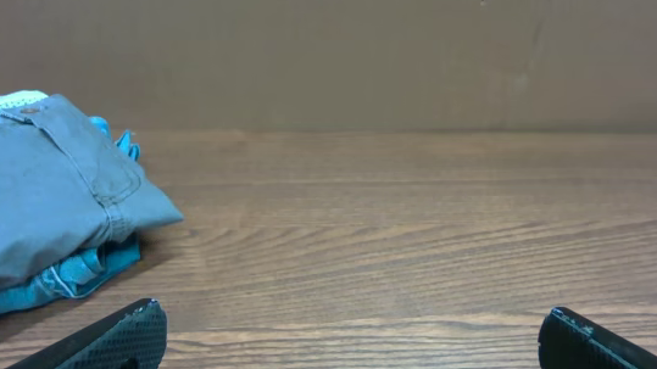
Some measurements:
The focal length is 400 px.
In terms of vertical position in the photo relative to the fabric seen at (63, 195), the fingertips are further down.
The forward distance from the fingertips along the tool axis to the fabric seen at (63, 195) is 184 mm.
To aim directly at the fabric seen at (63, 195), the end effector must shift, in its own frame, down.
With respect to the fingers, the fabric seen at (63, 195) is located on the left.
